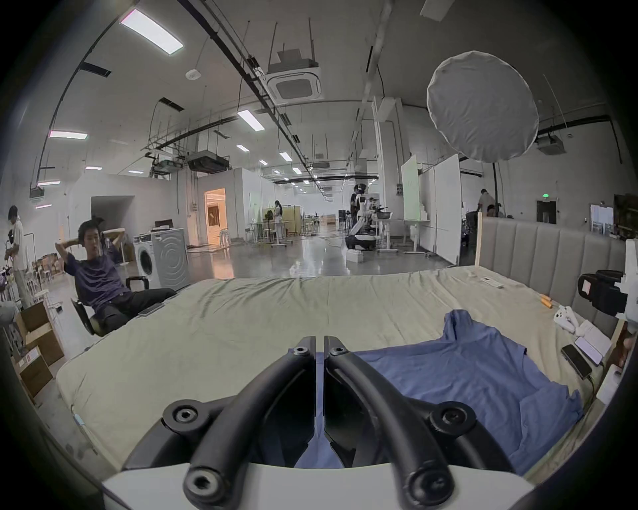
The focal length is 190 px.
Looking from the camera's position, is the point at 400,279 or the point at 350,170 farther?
the point at 350,170

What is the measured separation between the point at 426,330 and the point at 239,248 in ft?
19.817

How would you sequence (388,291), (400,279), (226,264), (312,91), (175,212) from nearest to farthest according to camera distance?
(388,291), (400,279), (312,91), (226,264), (175,212)

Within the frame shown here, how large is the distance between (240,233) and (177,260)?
4.879 m

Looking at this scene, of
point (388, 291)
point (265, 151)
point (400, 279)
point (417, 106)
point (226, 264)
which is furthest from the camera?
point (265, 151)

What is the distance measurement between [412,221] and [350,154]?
16.698 feet

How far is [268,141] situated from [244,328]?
306.84 inches

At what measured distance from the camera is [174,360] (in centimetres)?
37.9

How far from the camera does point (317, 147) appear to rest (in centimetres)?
742.3

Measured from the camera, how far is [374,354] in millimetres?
432

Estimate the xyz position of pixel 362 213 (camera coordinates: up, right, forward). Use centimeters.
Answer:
(94.0, 95.6, 410.1)

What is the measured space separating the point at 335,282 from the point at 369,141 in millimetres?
7222

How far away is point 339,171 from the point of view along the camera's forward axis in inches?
291.07

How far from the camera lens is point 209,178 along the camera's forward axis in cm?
645.5

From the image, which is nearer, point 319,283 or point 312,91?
point 319,283

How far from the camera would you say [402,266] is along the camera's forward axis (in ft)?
9.517

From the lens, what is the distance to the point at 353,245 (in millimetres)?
4206

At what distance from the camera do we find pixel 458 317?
486 millimetres

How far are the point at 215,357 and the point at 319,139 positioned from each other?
8431 mm

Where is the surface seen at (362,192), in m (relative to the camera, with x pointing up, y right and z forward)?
(1.454, 0.984, 4.102)

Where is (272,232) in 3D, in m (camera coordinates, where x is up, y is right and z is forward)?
(0.814, -1.622, 6.425)

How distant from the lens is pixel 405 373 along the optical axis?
0.354 m
